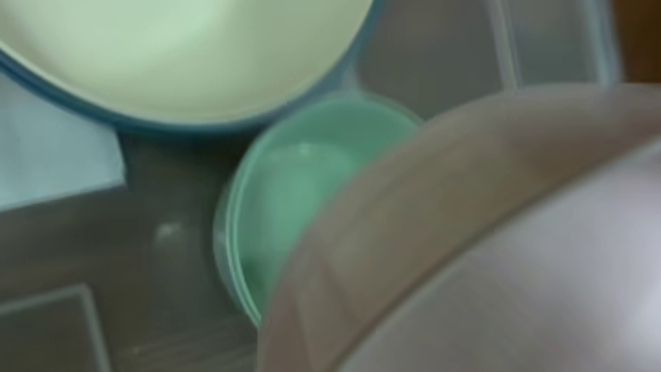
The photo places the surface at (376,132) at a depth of 12 inches.
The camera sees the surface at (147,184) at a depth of 11 inches.
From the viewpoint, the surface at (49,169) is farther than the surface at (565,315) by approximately 5 inches.
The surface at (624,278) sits 5 inches from the camera.
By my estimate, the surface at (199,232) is 11 inches from the camera.
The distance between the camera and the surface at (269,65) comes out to 11 inches.
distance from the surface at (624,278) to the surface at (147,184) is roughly 8 inches
